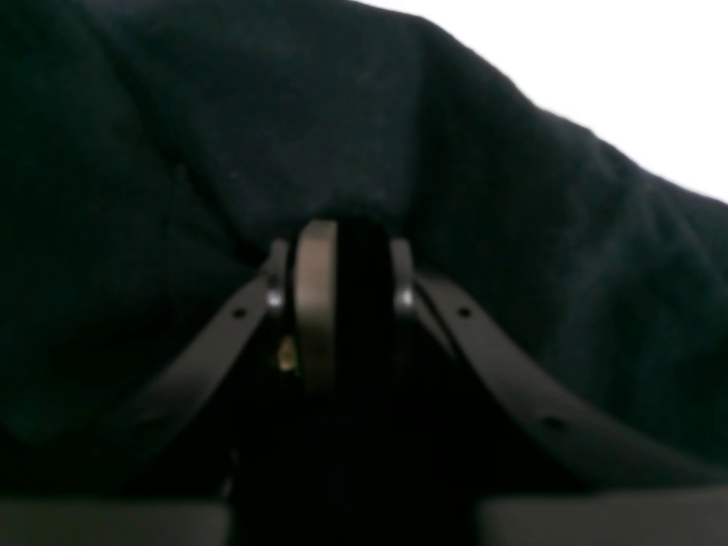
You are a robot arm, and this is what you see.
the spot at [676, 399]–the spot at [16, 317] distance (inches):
6.9
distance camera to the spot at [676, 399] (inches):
4.3
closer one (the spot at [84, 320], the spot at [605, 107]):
spot at [84, 320]
